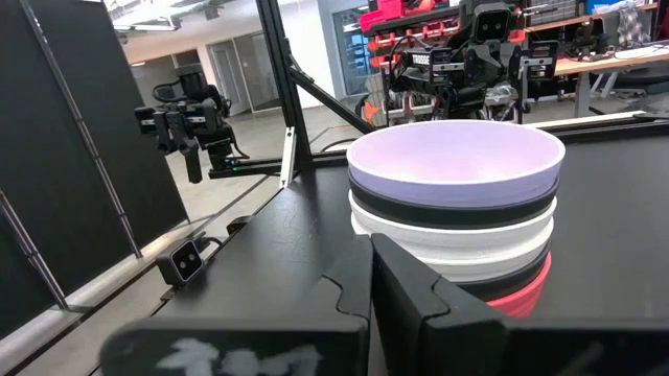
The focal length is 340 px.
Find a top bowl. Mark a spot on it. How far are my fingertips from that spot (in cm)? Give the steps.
Where the fingertips would meet: pixel (368, 246), depth ~ 10.9 cm
Top bowl: pixel (458, 163), depth ~ 29.5 cm
Ahead = object depth - fingertip depth = 29.5 - 10.9 = 18.6 cm
Right of the fingertips ~ 9.7 cm
Down from the fingertips ~ -4.1 cm
Distance = sqrt(ahead**2 + right**2 + down**2) = sqrt(18.6**2 + 9.7**2 + (-4.1)**2) = 21.4 cm
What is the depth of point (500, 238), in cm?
18.7
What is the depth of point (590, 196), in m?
0.434
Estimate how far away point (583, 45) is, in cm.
209.7
